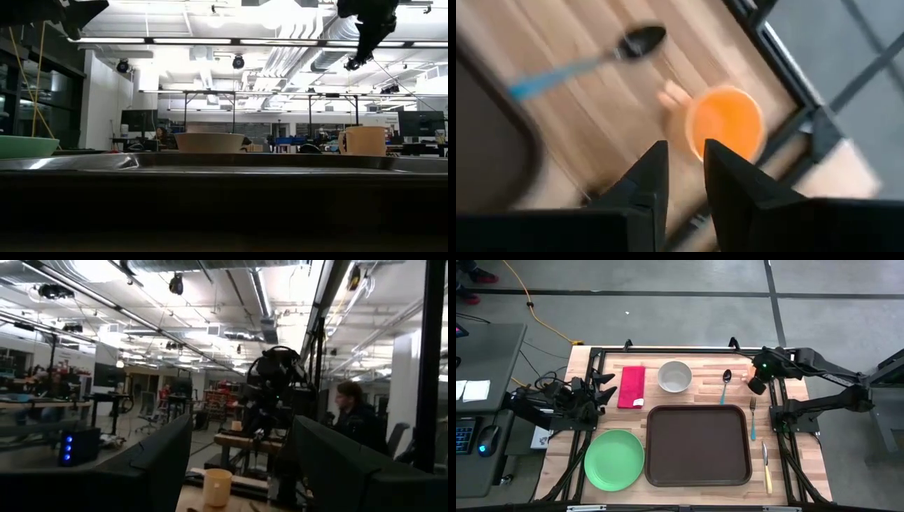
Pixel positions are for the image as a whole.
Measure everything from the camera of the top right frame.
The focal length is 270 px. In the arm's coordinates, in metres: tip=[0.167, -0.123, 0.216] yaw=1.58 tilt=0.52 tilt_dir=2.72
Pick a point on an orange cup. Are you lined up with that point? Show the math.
Orange cup: at (726, 123)
Going straight down, the gripper lands at: (623, 140)
Gap right in the image ≈ 0.105 m
Gap up in the image ≈ 0.018 m
Image right, in the arm's axes = (cos(yaw), sin(yaw)) = (cos(1.58), sin(1.58)) = (-0.009, 1.000)
Image up, in the arm's axes = (-sin(yaw), cos(yaw)) = (-1.000, -0.009)
Move = gap right × image right + gap up × image up = 0.105 × (-0.009, 1.000) + 0.018 × (-1.000, -0.009) = (-0.019, 0.105) m
Target = tip + move = (0.167, -0.123) + (-0.019, 0.105) = (0.148, -0.018) m
Distance to move = √((-0.019)² + 0.105²) = 0.107 m
Lined up (within 0.02 m)? 0.107 ≥ 0.02, so no
